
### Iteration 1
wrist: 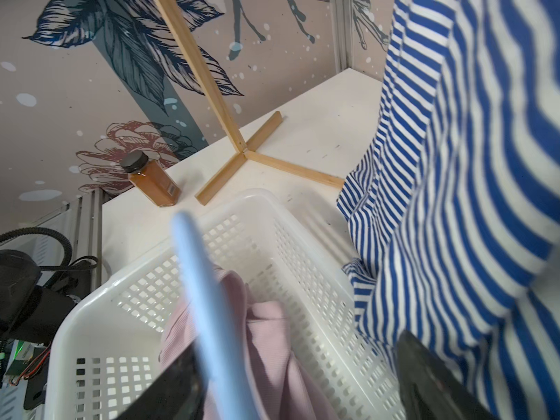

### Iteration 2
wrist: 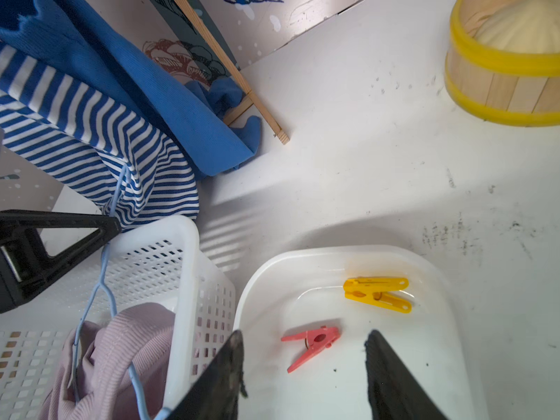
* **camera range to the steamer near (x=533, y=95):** 175 mm
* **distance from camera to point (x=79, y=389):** 240 mm
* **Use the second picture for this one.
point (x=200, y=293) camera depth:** 198 mm
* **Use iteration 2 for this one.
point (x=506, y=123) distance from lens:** 206 mm
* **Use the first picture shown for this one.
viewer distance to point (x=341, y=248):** 341 mm
